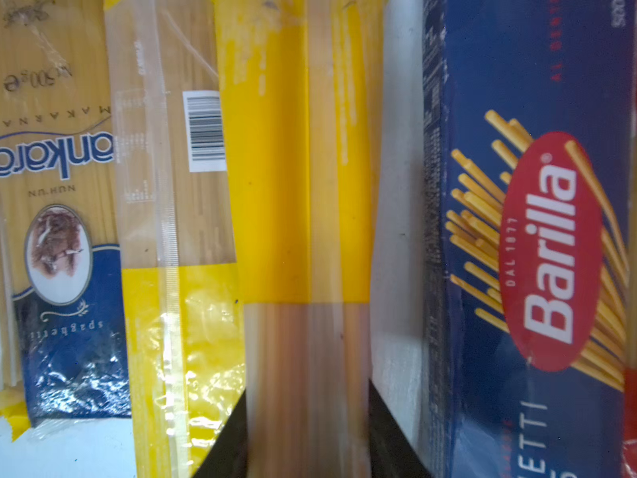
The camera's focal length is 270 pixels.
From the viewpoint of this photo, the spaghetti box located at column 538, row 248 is 11 cm away.
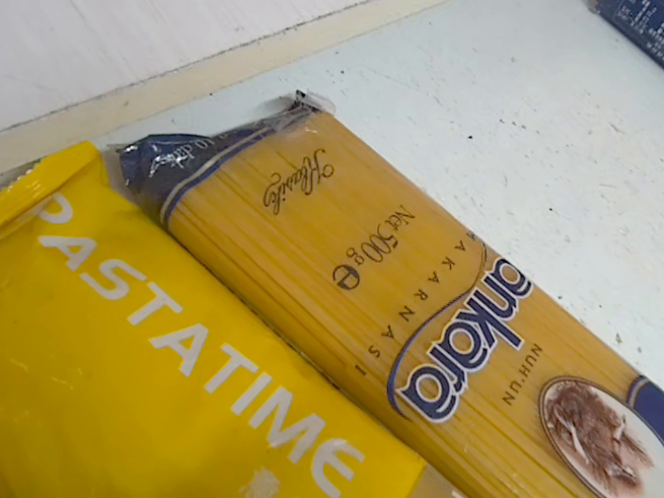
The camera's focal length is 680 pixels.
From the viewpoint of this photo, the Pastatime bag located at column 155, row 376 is 20 cm away.
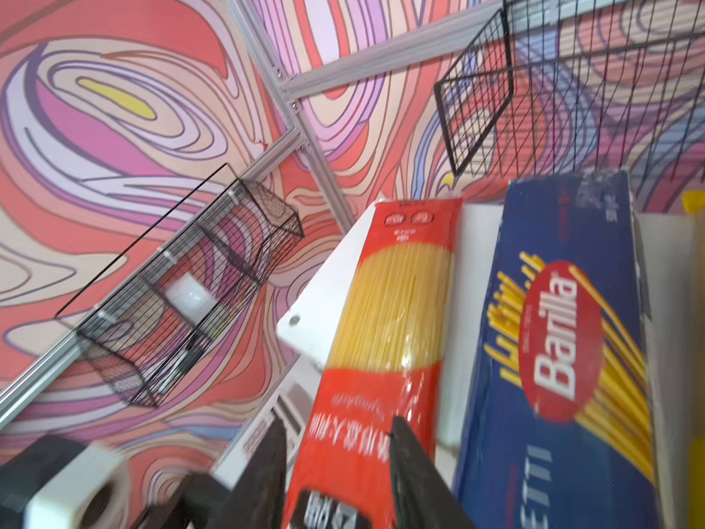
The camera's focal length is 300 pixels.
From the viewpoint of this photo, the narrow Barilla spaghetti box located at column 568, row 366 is 14 cm away.
